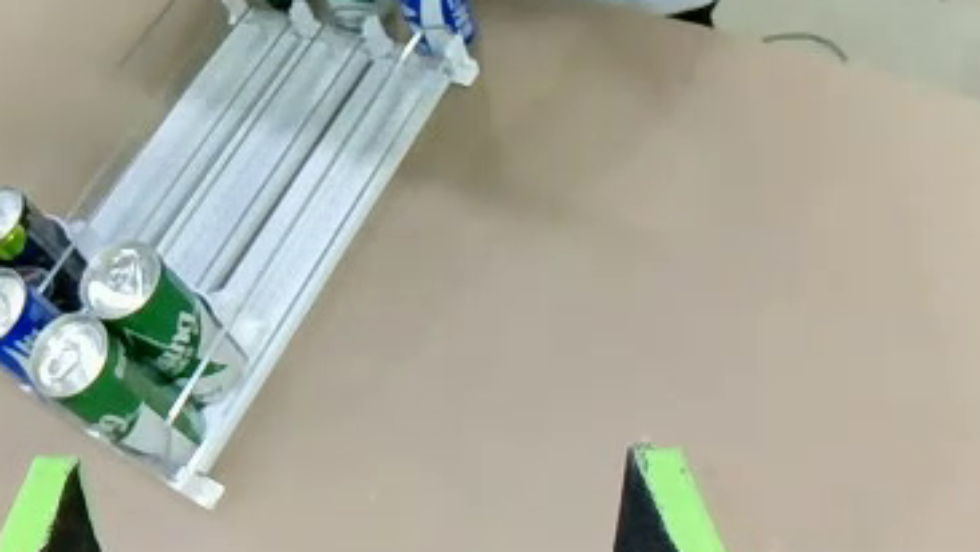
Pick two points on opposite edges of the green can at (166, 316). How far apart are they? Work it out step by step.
Actual size ≈ 4.8 cm
Opposite edges: (134, 349), (191, 293)
Apparent size = sqrt((191 - 134)^2 + (349 - 293)^2) = 80 px
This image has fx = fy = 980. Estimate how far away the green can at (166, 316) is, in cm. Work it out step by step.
Distance = focal length * actual size / apparent size = 980 * 4.8 / 80 = 58.8 cm
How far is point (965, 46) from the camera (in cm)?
164.1
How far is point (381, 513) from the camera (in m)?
0.567
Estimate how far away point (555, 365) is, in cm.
59.1
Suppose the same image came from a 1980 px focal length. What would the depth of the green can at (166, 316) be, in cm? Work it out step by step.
Distance = focal length * actual size / apparent size = 1980 * 4.8 / 80 = 118.8 cm
